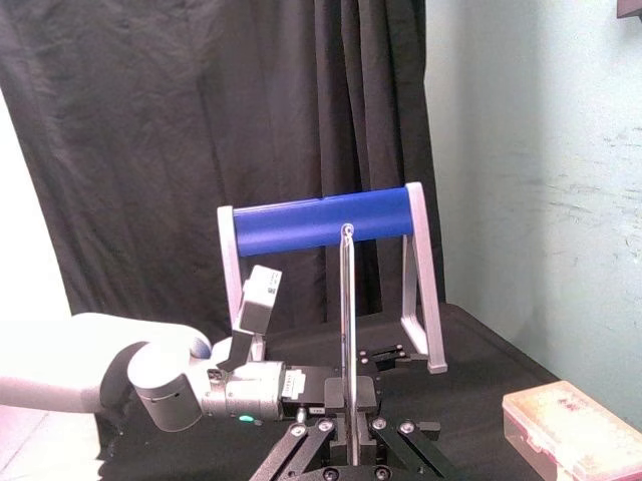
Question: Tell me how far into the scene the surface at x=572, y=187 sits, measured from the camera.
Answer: 80.4 cm

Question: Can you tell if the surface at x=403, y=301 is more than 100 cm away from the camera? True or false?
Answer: false

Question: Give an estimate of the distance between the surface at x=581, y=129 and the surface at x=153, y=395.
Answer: 84.8 cm

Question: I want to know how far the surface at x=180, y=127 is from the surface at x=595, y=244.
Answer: 114.5 cm

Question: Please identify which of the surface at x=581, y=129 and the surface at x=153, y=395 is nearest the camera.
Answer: the surface at x=153, y=395

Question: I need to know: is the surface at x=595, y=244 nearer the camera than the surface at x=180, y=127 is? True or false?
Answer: true

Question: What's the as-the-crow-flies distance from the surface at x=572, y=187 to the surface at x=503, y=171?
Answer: 23.4 cm

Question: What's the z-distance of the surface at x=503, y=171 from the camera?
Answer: 102.1 cm

